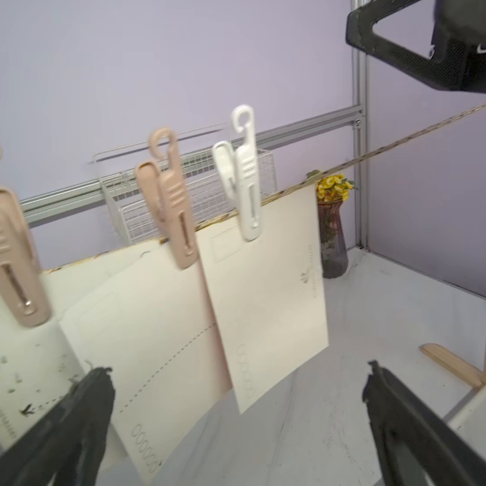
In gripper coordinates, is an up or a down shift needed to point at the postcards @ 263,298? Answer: Down.
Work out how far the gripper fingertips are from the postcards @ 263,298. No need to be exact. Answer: 12 cm.
